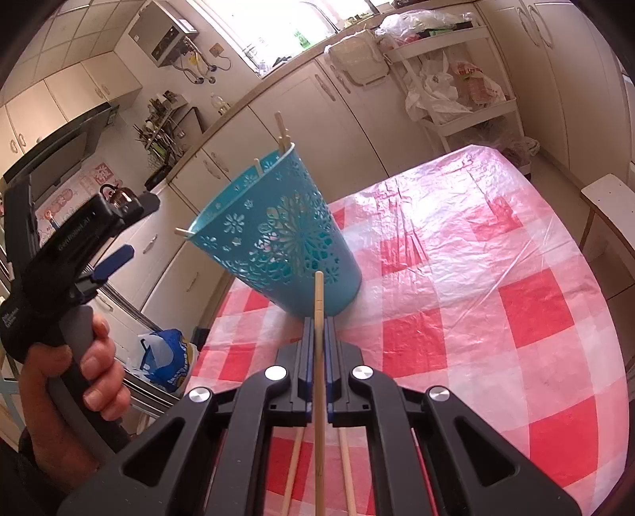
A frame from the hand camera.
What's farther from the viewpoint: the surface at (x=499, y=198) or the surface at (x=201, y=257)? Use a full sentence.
Checking the surface at (x=499, y=198) against the surface at (x=201, y=257), the farther from the camera turns out to be the surface at (x=201, y=257).
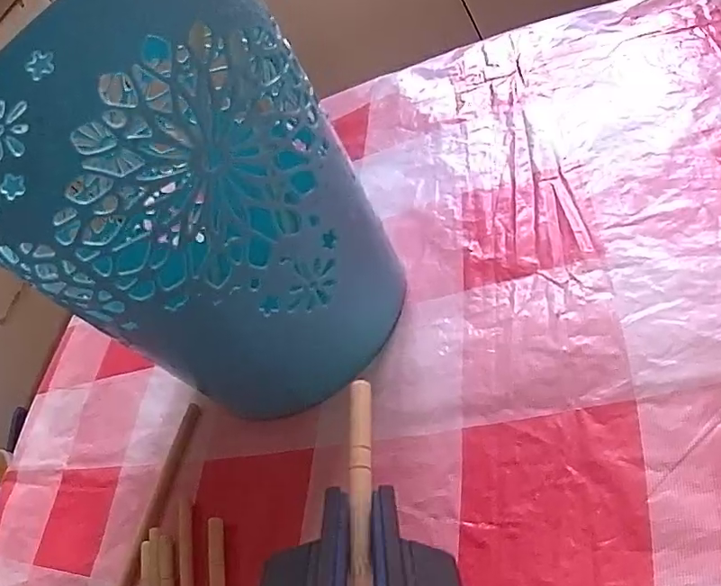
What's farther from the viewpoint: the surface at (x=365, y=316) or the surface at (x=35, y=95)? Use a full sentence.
Checking the surface at (x=365, y=316) against the surface at (x=35, y=95), the farther from the camera turns out to be the surface at (x=365, y=316).
